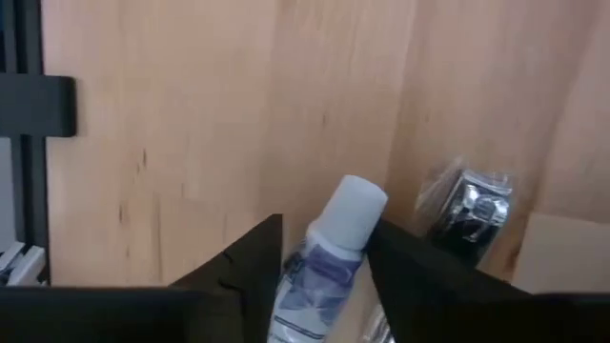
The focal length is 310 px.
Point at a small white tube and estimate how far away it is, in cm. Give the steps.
Pixel: (328, 252)
Edges: (293, 251), (354, 276)
Apparent span = √((354 − 293)² + (276 − 251)²) = 66 px
Physical span ≈ 1.9 cm
Depth = focal length × physical span / apparent span = 310 × 1.9 / 66 = 8.9 cm
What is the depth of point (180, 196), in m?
0.120
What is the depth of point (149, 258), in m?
0.128
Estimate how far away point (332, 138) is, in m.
0.103
